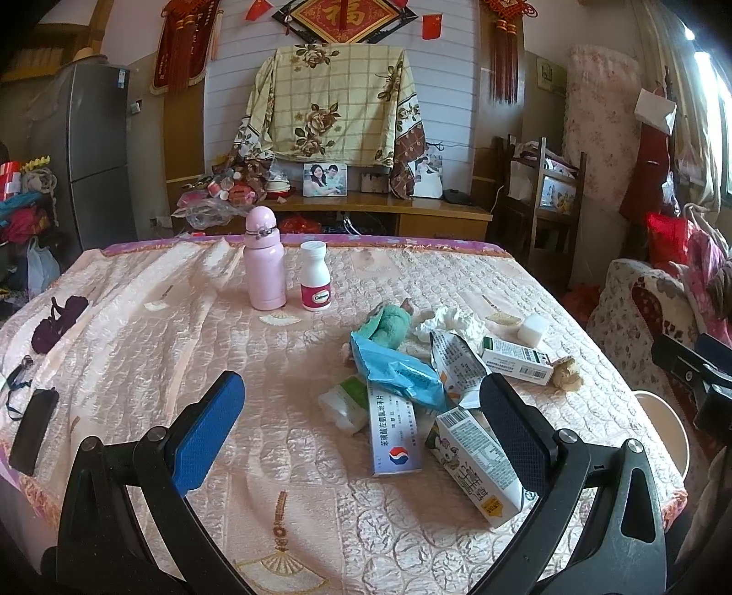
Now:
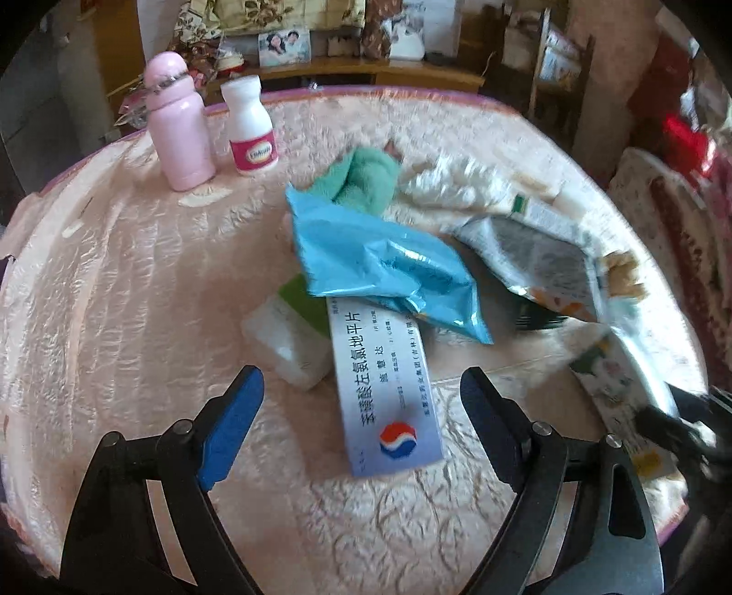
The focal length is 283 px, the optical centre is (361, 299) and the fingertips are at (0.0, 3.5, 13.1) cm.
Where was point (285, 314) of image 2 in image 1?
[343, 396]
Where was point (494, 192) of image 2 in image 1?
[471, 332]
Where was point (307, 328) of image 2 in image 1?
[354, 404]
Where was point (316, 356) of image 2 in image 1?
[358, 418]
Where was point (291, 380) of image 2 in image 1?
[344, 428]
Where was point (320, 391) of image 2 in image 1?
[357, 437]
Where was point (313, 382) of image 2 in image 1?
[356, 430]
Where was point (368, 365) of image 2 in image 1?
[386, 419]
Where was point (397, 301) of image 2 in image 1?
[401, 390]
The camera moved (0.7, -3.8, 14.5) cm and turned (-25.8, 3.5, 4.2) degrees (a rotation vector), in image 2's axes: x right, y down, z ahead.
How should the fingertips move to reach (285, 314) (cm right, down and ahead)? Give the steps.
Same point in image 1: (343, 396)
Lens distortion: too large to triangulate
Depth by eye ≈ 15.0 cm
Right of the camera ≈ -4.2 cm
Down from the camera ≈ 0.8 cm
From the fingertips = (right, down, depth) − fingertips = (-4.2, 0.8, 15.0) − (0.0, 3.5, 13.1) = (-4.2, -2.7, 1.9) cm
Would the fingertips close on that exact spot? no
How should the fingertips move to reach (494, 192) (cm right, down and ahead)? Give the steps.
Same point in image 1: (471, 332)
Lens distortion: too large to triangulate
Depth by eye ≈ 21.9 cm
Right of the camera ≈ 11.8 cm
Down from the camera ≈ -9.5 cm
From the fingertips = (right, down, depth) − fingertips = (11.8, -9.5, 21.9) − (0.0, 3.5, 13.1) = (11.8, -13.0, 8.8) cm
Would the fingertips close on that exact spot? no
